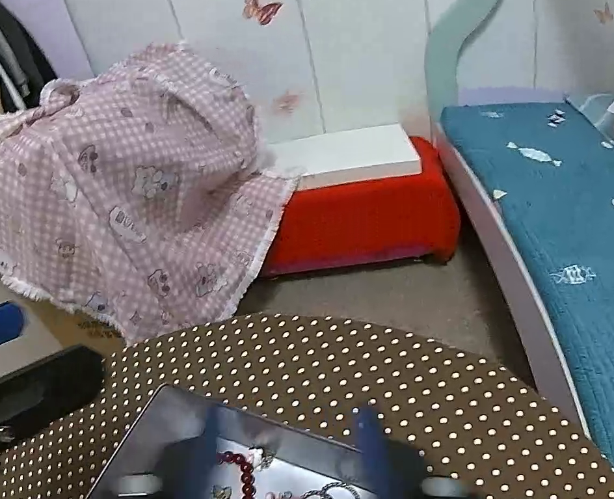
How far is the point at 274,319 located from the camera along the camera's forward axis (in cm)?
31.7

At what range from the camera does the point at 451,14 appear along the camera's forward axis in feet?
3.524

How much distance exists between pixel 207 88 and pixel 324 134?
0.502 m

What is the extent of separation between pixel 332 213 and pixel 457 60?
0.683 meters

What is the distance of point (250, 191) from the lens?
1.160 metres

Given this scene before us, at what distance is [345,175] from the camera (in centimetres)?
115.2

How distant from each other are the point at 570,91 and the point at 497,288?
81.9 centimetres

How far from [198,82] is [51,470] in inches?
38.44

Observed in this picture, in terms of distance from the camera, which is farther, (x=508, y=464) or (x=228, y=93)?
(x=228, y=93)

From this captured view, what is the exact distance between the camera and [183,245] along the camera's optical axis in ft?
3.067

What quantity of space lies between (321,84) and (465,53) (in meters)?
0.498

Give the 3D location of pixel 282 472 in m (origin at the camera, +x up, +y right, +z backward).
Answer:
(-0.133, -0.014, -0.215)

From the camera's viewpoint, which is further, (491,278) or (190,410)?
(491,278)

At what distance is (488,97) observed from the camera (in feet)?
4.063

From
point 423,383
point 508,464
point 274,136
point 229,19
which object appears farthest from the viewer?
point 274,136

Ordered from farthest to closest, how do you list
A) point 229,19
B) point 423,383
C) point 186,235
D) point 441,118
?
point 441,118 → point 229,19 → point 186,235 → point 423,383

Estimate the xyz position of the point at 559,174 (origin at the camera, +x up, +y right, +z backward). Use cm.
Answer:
(22.0, 65.1, -88.7)

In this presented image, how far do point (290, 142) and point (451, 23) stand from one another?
69.3cm

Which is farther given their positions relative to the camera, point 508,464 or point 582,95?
point 582,95

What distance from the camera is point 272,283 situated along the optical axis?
4.543ft

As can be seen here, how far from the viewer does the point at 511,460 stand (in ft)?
0.626

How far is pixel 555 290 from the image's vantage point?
24.41 inches

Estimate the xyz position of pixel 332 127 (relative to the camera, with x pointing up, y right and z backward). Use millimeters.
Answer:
(430, 92, -1371)
